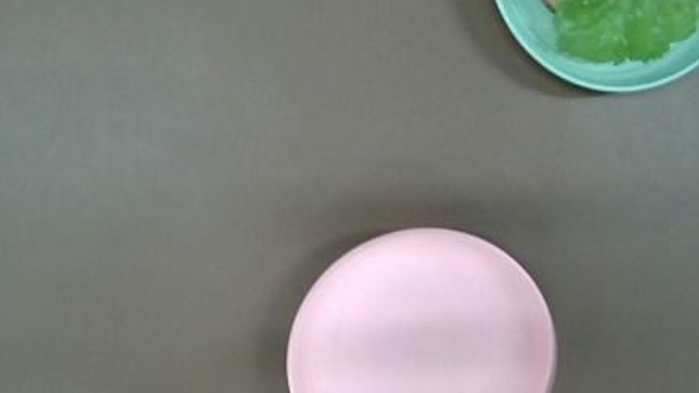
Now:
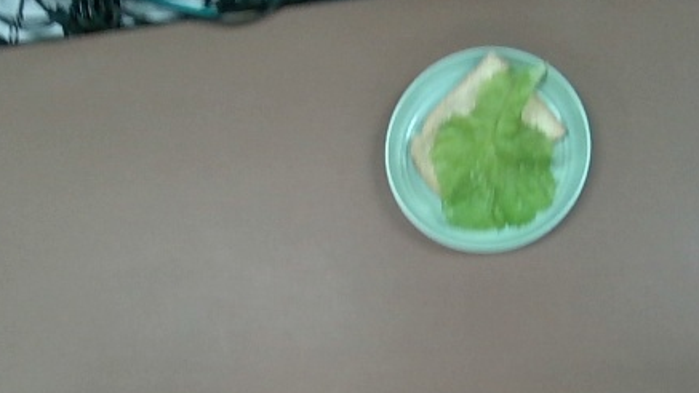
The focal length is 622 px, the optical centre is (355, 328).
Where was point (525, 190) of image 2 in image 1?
[670, 5]
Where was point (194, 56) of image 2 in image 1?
out of view
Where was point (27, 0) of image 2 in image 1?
out of view
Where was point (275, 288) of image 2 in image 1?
[283, 123]
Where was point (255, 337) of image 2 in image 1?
[248, 198]
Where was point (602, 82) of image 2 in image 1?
out of view
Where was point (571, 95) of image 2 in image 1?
out of view
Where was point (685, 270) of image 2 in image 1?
out of view
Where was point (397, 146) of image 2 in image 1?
out of view
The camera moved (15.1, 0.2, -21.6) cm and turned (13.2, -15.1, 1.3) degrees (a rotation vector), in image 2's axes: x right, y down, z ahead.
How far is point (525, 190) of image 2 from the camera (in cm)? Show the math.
Same point in image 1: (670, 5)
Lens distortion: small
Corrected for the turn = (670, 5) rotated by (-13.2, 15.1, -1.3) degrees = (860, 121)
Disparity in x = 860 - 525 = 335 px
Pixels from centre = 860 - 355 = 505 px
Depth = (focal length × move right - pixels from centre × move ahead) / disparity = (622 × 15.1 - 505 × (-21.6)) / 335 = (9392.2 - (-10908)) / 335 = 20300.2 / 335 = 60.6 cm
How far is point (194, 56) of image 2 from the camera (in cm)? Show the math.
Same point in image 1: out of view, so can't triangulate
Estimated depth ≈ 68.1 cm
